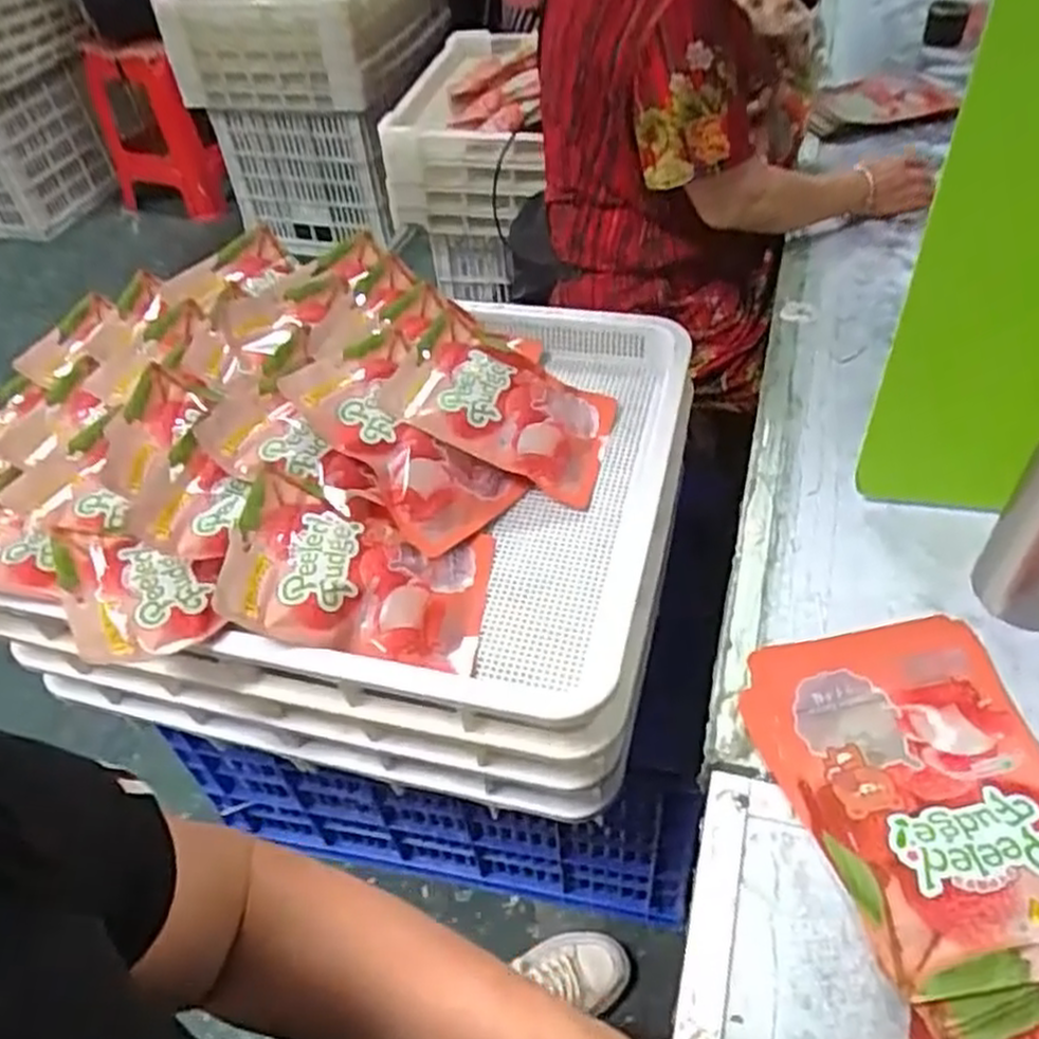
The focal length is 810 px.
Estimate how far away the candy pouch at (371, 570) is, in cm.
68.0
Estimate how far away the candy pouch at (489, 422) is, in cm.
79.7
